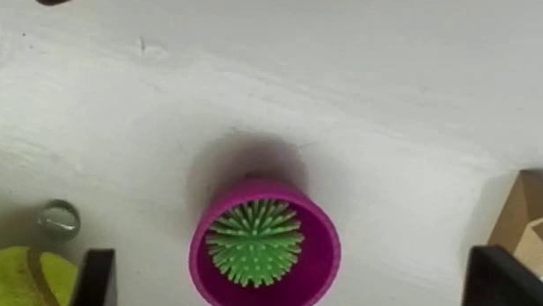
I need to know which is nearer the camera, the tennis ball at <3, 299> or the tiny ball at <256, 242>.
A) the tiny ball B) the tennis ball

B

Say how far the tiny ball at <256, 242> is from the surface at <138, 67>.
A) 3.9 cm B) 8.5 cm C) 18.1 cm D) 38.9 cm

B

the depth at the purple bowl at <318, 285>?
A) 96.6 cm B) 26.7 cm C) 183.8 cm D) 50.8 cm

B

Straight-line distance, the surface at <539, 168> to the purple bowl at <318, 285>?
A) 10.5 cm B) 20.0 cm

A

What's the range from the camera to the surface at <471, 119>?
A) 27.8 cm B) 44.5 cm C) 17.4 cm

A

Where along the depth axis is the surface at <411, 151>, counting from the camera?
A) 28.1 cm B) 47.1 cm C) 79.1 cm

A

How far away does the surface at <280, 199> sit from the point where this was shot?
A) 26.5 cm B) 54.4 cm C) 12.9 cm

A

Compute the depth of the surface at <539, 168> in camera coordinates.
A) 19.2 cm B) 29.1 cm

B

